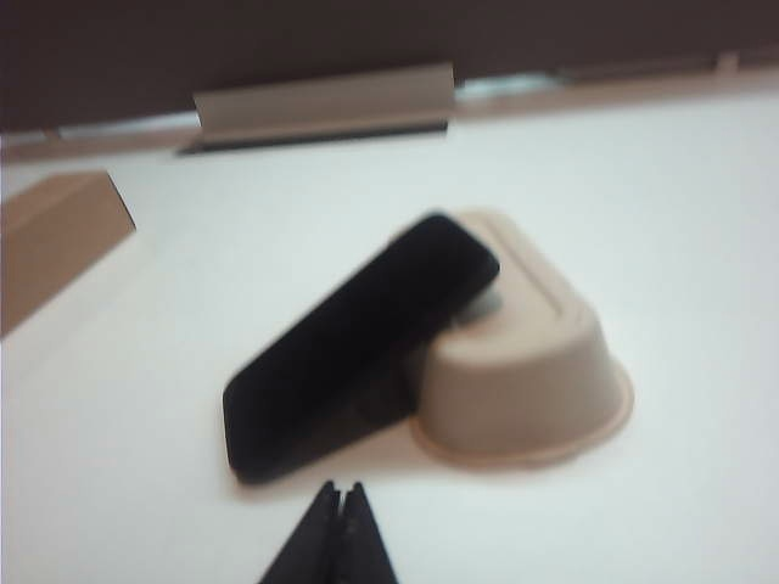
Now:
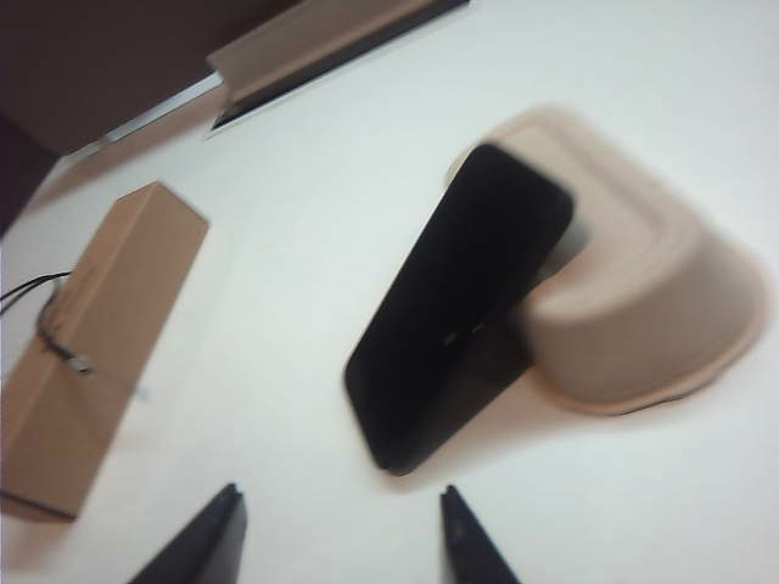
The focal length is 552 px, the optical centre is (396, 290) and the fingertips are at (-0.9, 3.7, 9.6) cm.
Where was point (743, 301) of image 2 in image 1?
[610, 397]
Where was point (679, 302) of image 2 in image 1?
[562, 377]
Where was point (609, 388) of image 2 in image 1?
[478, 442]
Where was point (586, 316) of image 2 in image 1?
[482, 366]
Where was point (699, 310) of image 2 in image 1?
[574, 392]
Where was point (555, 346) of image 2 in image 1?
[444, 392]
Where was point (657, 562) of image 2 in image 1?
out of view
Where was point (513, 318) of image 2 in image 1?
[412, 361]
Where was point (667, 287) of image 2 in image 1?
[556, 360]
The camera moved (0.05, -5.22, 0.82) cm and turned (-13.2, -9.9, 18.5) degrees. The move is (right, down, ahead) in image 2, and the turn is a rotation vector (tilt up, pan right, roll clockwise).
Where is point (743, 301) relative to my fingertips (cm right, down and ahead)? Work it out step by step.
In image 1: (610, 397)
Lens distortion: small
With the camera's turn undone = (610, 397) rotated by (13.2, 9.9, -18.5) degrees = (731, 178)
Parallax in y = 178 − 301 = -123 px
Pixels from centre = 178 − 290 = -112 px
Depth = (focal length × move down − pixels from centre × move ahead) ÷ parallax = (552 × (-5.22) − (-112) × 0.82) ÷ (-123) = (-2881.44 − (-91.84)) ÷ (-123) = -2789.6 ÷ (-123) = 22.7 cm
Right of the camera ≈ 14.1 cm
Down from the camera ≈ 0.4 cm
From the fingertips = (right, down, depth) − fingertips = (14.1, 0.4, 22.7) − (-0.9, 3.7, 9.6) = (15.0, -3.3, 13.1) cm
Between the fingers? no
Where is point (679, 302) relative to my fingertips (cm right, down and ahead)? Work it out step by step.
In image 1: (562, 377)
Lens distortion: small
With the camera's turn undone = (562, 377) rotated by (13.2, 9.9, -18.5) degrees = (672, 175)
Parallax in y = 175 − 302 = -127 px
Pixels from centre = 175 − 290 = -115 px
Depth = (focal length × move down − pixels from centre × move ahead) ÷ parallax = (552 × (-5.22) − (-115) × 0.82) ÷ (-127) = (-2881.44 − (-94.3)) ÷ (-127) = -2787.14 ÷ (-127) = 21.9 cm
Right of the camera = (x − centre x) × depth ÷ focal length = (679 − 396) × 21.9 ÷ 552 = 11.2 cm
Down from the camera = (y − centre y) × depth ÷ focal length = (302 − 290) × 21.9 ÷ 552 = 0.5 cm
From the fingertips = (right, down, depth) − fingertips = (11.2, 0.5, 21.9) − (-0.9, 3.7, 9.6) = (12.1, -3.2, 12.3) cm
Between the fingers? no
